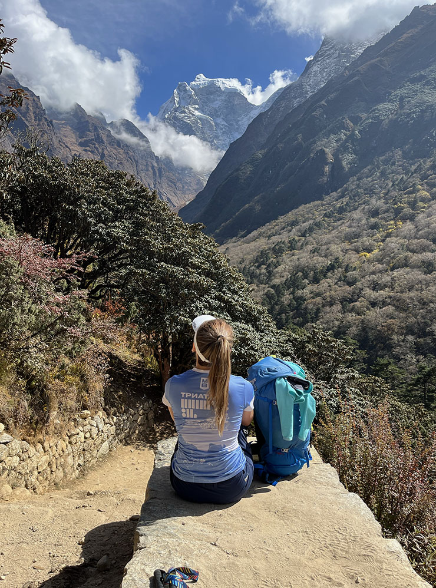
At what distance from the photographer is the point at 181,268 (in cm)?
728

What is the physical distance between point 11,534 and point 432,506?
10.5ft

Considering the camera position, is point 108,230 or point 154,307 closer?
point 154,307

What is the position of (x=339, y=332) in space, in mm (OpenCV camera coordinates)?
(12231, 3880, 37344)

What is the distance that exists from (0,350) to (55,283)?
261cm

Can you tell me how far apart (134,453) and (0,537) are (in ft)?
10.3

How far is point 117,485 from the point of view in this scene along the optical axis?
4777mm

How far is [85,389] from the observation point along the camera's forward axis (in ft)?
17.5

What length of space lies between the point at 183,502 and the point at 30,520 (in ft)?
5.17

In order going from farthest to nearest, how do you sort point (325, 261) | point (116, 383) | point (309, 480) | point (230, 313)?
1. point (325, 261)
2. point (230, 313)
3. point (116, 383)
4. point (309, 480)

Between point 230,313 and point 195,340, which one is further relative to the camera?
point 230,313

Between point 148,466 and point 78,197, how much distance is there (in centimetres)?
634

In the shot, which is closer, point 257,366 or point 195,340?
point 195,340

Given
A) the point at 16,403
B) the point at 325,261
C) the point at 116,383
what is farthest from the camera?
the point at 325,261

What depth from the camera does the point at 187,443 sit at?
2.25 metres

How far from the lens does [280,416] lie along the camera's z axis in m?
2.63

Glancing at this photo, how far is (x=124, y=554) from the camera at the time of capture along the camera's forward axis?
251cm

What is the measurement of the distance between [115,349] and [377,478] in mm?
5782

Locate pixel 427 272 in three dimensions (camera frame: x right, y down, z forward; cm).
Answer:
(2342, -240, 4153)

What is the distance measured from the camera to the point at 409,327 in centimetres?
3438

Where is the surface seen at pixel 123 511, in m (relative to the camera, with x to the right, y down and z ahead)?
(-0.87, 1.99, 3.41)

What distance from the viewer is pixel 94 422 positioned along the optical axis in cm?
530

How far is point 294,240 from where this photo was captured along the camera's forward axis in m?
69.4
